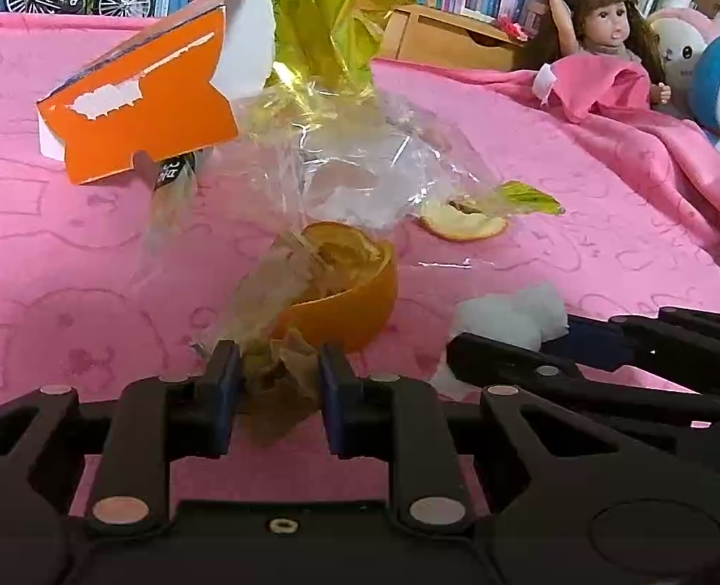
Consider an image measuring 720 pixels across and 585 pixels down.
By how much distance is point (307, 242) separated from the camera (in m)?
0.219

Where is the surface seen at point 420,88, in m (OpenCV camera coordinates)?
(0.071, -0.221, 0.564)

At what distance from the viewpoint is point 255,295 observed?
0.198 m

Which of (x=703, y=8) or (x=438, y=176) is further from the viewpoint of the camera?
(x=703, y=8)

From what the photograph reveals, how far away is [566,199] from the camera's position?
42.7cm

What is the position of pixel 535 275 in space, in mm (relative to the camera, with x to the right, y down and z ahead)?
(104, -8, 310)

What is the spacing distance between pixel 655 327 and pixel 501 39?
59.2 centimetres

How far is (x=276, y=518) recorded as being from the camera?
64 millimetres

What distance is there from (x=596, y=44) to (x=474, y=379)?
23.50 inches

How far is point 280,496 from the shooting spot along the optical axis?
0.156 meters

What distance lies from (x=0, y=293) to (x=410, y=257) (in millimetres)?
198

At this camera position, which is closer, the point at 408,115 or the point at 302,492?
the point at 302,492

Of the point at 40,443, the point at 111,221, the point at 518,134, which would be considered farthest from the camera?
the point at 518,134

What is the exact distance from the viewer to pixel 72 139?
232mm

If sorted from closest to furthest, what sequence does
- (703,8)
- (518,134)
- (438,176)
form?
1. (438,176)
2. (518,134)
3. (703,8)

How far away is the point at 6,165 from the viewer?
236 mm

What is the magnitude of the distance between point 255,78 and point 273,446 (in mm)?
204

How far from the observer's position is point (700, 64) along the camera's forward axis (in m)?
0.504

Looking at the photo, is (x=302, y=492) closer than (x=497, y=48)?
Yes

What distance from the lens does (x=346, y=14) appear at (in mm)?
270

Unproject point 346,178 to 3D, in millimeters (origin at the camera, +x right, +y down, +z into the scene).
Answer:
(-6, -52, 246)

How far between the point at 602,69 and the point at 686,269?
0.297 meters

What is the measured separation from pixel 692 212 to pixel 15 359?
0.542 m
